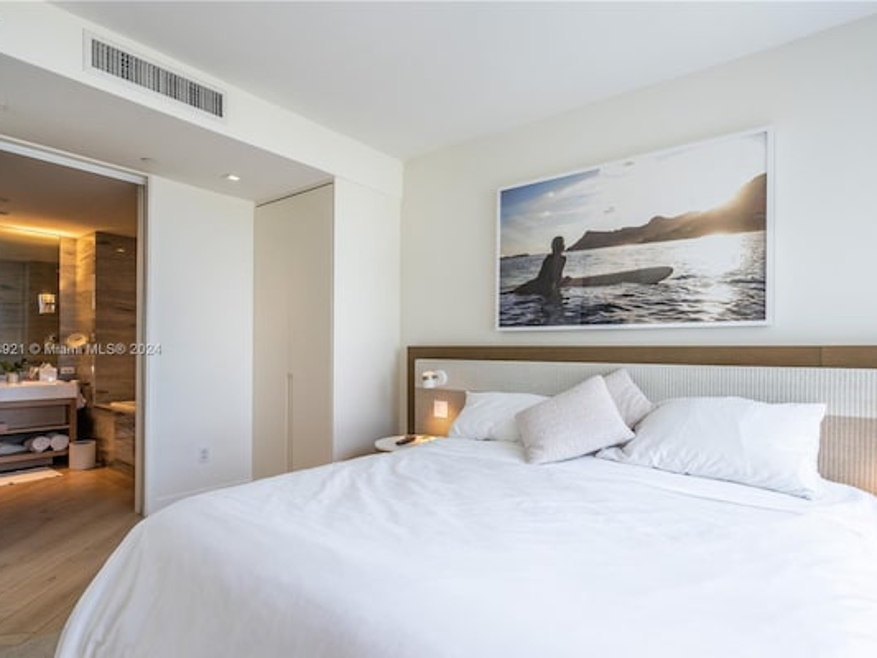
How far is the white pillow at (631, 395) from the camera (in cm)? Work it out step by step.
Endpoints: (606, 373), (642, 420)
True size ≈ 30.5 cm
Size in the image = √((642 − 606)² + (420 − 373)²) = 59 px
Focal length ≈ 480 px
Depth = focal length × true size / size in the image = 480 × 30.5 / 59 = 248.1 cm
